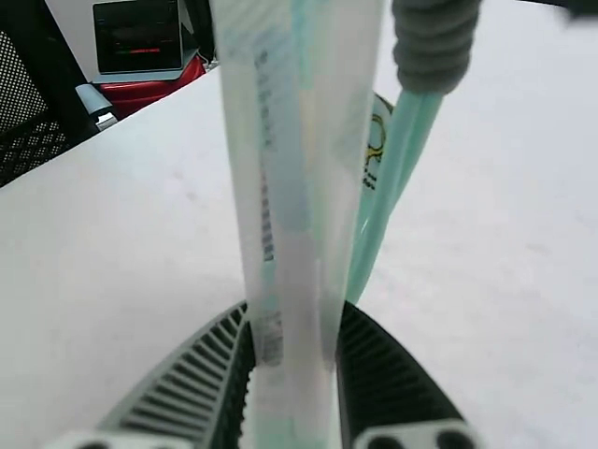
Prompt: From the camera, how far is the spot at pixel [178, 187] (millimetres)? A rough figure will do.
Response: About 332 millimetres from the camera.

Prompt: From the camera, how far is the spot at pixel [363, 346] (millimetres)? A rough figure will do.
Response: About 104 millimetres from the camera.

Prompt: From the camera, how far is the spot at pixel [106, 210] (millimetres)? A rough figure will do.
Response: About 324 millimetres from the camera.

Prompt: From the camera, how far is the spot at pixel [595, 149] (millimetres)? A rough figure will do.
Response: About 310 millimetres from the camera.

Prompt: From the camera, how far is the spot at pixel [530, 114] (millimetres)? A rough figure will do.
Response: About 347 millimetres from the camera.

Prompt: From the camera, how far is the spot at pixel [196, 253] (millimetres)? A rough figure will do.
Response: About 282 millimetres from the camera.

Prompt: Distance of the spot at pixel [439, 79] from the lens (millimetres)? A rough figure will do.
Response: 94 millimetres.

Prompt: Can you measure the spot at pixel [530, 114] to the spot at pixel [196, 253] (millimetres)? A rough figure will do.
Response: Roughly 288 millimetres.

